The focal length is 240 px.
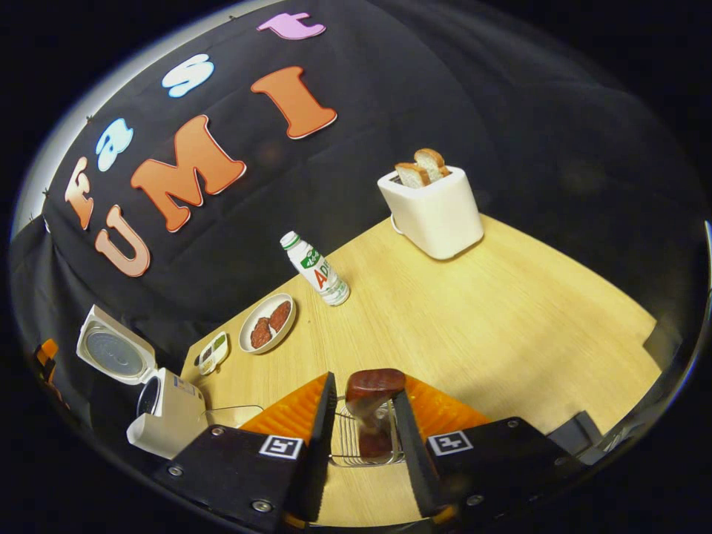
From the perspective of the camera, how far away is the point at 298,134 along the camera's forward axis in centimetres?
58.0

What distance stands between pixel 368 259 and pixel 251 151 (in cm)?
49.7

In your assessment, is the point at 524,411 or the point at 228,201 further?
the point at 228,201

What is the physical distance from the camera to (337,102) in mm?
546

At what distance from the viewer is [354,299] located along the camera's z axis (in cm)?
48.6

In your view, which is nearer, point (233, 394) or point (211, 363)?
point (233, 394)

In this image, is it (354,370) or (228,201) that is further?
(228,201)

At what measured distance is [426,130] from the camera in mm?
632

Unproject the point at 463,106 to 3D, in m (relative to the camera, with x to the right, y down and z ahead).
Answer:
(0.369, -0.636, 0.577)

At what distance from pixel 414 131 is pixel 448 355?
2.375 feet

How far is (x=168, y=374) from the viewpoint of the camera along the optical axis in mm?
388

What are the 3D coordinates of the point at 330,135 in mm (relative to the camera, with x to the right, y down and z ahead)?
(-76, -443, 602)

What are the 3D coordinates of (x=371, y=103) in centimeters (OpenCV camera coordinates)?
(4.8, -56.8, 56.1)

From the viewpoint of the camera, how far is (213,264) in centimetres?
73.3

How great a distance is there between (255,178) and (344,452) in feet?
2.491

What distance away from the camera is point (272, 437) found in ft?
0.209

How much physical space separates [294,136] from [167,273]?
0.723m

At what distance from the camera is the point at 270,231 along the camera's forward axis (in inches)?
28.50

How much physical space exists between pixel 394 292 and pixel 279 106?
0.663m

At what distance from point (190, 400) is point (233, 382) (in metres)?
0.139

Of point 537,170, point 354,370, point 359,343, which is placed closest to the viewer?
point 354,370

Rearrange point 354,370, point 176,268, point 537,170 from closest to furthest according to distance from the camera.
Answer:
1. point 354,370
2. point 537,170
3. point 176,268

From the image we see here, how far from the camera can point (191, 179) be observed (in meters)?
0.553
